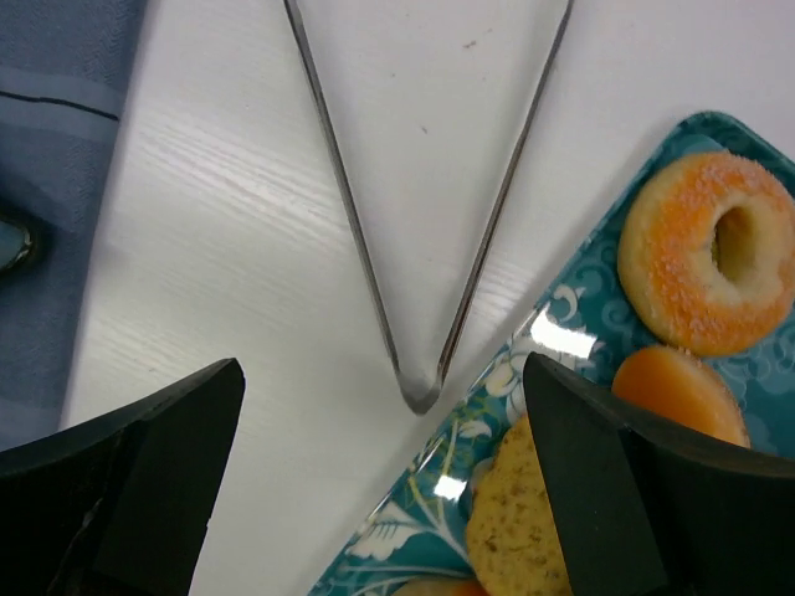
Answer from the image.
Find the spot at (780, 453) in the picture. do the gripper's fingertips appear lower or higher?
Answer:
Higher
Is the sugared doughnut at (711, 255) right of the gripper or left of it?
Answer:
Right
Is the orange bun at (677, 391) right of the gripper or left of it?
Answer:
Right
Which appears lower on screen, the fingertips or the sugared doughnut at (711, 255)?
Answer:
The fingertips
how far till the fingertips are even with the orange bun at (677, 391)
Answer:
About 2.7cm
